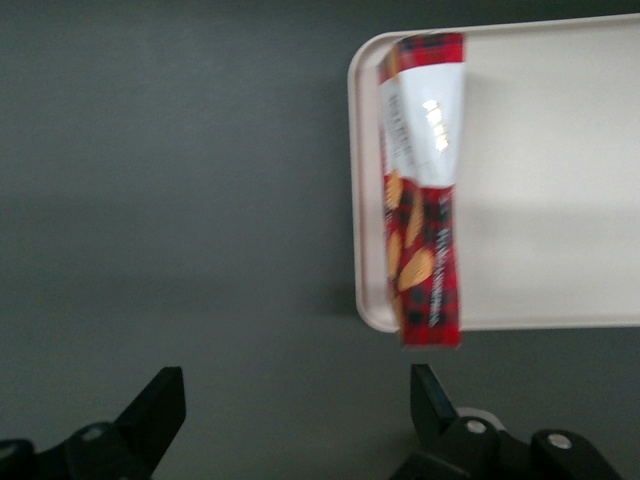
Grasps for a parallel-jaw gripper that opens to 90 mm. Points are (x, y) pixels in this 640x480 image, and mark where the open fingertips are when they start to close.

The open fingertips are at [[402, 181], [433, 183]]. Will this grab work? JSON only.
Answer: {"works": false, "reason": "too_narrow"}

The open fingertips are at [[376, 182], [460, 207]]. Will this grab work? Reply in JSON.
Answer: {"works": true}

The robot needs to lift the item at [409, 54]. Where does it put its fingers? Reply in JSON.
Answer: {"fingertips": [[377, 200], [459, 196]]}

